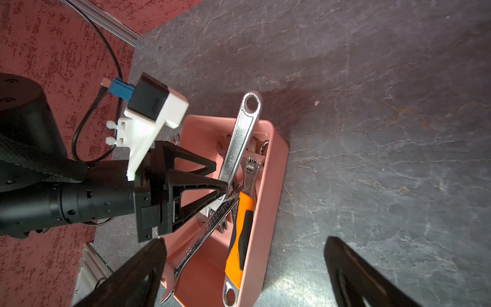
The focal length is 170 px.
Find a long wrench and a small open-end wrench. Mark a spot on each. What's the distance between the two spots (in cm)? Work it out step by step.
Long wrench: pixel (248, 116), depth ≈ 17.7 cm
Small open-end wrench: pixel (174, 265), depth ≈ 24.2 cm
Difference in the image plane ≈ 20.9 cm
Depth difference = 24.2 − 17.7 = 6.5 cm
Total distance = √(difference in the image plane² + depth difference²) = √(20.9² + 6.5²) = 21.9 cm
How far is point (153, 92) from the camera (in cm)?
15.3
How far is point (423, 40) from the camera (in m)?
0.20
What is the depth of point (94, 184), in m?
0.17
